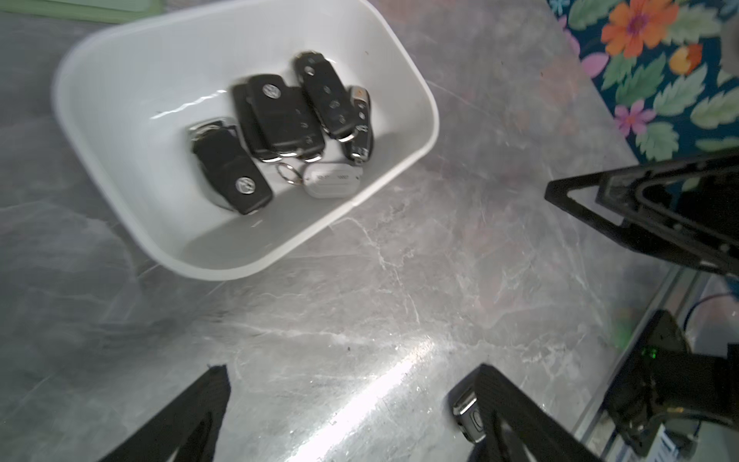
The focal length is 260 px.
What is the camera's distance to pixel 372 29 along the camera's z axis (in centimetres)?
23.9

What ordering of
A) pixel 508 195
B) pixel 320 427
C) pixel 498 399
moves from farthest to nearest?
pixel 508 195 → pixel 320 427 → pixel 498 399

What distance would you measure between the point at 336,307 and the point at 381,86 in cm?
21.0

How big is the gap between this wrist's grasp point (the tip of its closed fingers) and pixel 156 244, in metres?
0.128

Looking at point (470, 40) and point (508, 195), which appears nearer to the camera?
point (508, 195)

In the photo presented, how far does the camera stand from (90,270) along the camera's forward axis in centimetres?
17.9

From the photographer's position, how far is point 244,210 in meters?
0.199

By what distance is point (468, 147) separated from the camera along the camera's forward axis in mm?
335

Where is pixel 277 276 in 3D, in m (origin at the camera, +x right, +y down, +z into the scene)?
(-0.068, 0.035, 0.220)

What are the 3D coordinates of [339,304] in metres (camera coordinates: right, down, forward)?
(-0.017, 0.061, 0.233)

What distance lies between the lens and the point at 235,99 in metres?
0.225

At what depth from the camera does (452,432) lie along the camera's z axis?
243mm

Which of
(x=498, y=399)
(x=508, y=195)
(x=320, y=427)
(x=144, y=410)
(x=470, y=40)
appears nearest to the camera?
(x=498, y=399)

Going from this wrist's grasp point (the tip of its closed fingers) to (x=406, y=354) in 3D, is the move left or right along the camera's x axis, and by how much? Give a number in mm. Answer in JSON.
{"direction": "right", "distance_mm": 46}

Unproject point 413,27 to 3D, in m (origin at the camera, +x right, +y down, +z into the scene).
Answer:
(0.076, -0.260, 0.349)

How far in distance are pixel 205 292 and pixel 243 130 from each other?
13.0 cm

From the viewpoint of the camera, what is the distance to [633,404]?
309 millimetres

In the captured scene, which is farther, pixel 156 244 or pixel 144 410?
pixel 144 410

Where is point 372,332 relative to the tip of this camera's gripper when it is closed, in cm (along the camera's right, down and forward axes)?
(1.3, 3.6, 14.2)

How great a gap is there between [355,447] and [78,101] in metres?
0.293

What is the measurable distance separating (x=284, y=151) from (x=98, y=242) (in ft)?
0.478

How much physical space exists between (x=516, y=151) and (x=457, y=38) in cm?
17.8

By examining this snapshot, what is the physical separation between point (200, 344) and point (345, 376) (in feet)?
0.384

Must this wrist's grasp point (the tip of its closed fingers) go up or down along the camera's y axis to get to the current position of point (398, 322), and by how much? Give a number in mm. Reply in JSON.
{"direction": "down", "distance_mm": 31}

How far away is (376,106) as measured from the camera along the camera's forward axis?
28.0 cm

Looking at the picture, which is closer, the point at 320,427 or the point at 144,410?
the point at 144,410

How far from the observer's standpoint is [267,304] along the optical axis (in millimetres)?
213
